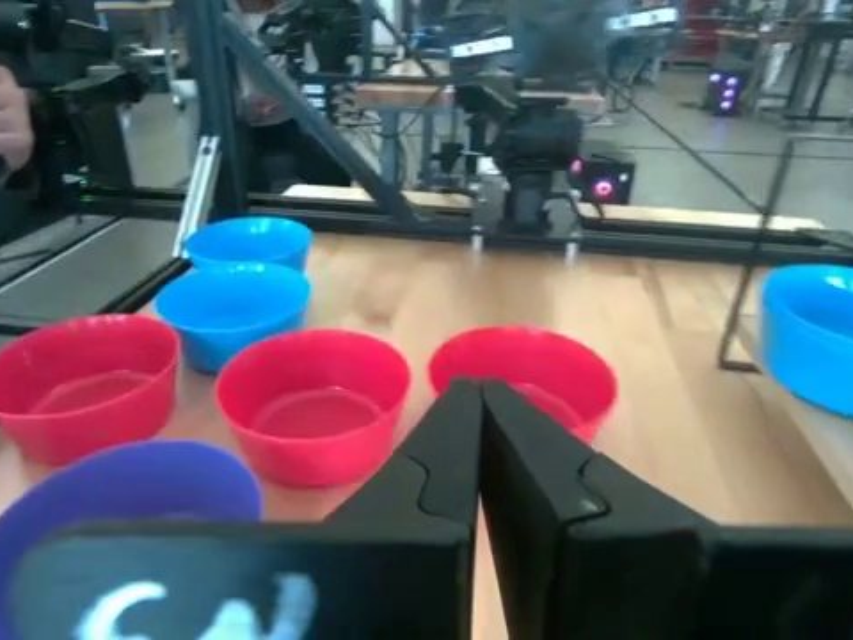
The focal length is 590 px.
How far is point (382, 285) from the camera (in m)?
0.510
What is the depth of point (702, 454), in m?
0.331
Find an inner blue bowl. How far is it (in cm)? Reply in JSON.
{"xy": [256, 239], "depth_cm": 52.3}
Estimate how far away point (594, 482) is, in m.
0.069
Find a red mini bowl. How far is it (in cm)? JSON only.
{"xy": [311, 388], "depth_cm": 37.6}
